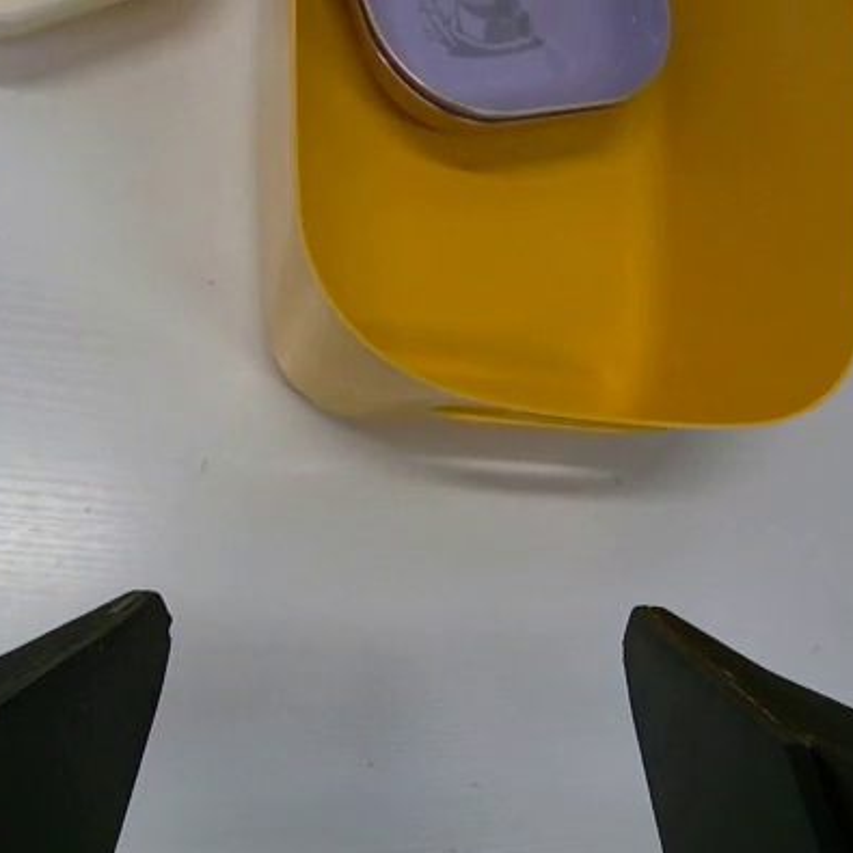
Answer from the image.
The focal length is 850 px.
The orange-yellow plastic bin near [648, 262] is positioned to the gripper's right.
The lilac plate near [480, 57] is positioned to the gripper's right.
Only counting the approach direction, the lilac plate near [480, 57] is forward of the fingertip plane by 0.30 meters.
